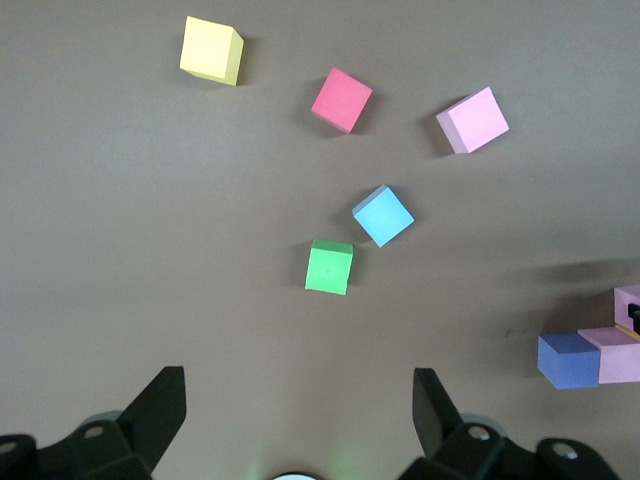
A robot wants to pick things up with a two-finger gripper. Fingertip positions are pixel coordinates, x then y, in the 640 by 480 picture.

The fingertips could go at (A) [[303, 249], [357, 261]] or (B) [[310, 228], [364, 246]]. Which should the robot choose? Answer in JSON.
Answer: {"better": "A", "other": "slips"}

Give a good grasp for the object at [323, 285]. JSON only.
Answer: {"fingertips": [[302, 260], [354, 268]]}

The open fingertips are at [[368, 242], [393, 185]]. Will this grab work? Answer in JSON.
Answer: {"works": true}

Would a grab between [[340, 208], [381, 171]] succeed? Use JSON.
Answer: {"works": false, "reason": "slips"}

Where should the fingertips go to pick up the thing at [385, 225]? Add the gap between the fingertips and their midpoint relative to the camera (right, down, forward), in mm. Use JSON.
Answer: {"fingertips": [[359, 232], [403, 196]], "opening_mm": 82, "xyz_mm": [84, -43, 563]}

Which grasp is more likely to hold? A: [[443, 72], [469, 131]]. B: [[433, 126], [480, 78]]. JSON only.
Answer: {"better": "B", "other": "finger_hits_object"}

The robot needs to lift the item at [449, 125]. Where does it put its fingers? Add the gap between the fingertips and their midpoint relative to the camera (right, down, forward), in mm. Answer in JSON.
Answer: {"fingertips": [[450, 97], [489, 147]], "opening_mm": 88, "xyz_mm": [202, -168, 531]}

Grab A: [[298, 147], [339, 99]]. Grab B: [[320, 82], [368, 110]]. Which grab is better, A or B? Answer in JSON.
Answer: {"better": "B", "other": "finger_hits_object"}

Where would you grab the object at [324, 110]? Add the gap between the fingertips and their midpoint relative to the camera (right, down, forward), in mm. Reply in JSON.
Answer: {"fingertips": [[315, 88], [366, 117]], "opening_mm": 80, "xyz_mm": [25, -194, 530]}

